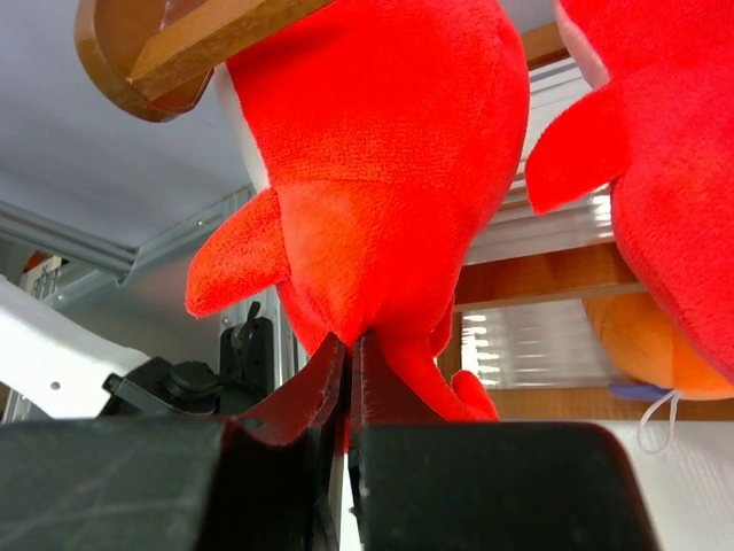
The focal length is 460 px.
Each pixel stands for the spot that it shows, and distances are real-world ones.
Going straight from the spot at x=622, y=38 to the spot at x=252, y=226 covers 12.8 centimeters.
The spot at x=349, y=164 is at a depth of 12.9 centimeters.
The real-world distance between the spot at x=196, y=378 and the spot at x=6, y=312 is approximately 13.9 centimeters.
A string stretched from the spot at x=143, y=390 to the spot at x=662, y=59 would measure 34.6 centimeters.
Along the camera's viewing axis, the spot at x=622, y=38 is 14.0 centimeters out.
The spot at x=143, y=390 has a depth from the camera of 32.3 centimeters.
